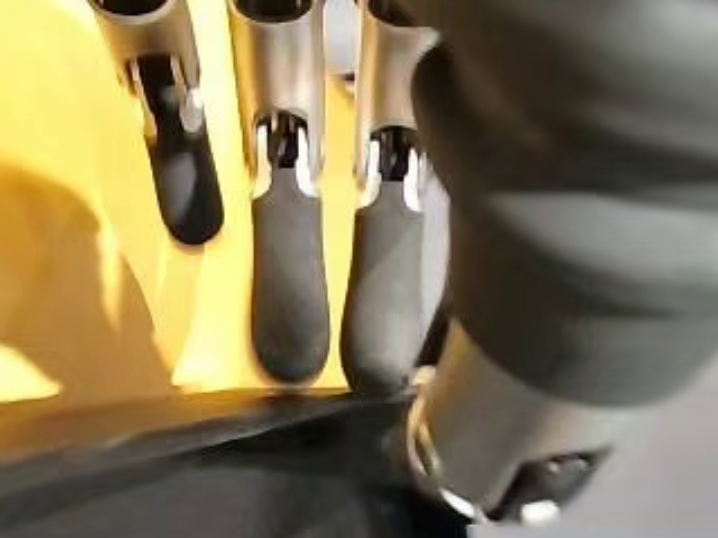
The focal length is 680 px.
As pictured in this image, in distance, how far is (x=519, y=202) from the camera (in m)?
0.056

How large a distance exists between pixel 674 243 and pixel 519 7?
0.024 metres

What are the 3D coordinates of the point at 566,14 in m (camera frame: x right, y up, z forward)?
(0.014, 0.017, 0.045)

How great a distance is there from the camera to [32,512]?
3.83 inches

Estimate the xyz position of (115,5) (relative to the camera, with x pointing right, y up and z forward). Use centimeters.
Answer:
(-3.4, 3.7, 9.4)

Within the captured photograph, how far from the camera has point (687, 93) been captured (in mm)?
45

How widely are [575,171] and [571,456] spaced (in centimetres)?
4.9

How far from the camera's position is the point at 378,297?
0.106 metres

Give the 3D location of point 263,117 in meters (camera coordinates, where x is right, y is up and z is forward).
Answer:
(-0.016, 0.027, 0.118)

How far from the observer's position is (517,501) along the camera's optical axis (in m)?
0.102

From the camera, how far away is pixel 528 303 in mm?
63

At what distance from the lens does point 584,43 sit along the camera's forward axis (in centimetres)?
4.5

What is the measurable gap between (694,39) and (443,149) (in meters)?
0.021

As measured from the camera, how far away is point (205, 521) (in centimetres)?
13.2

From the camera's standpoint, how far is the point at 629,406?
0.259 ft
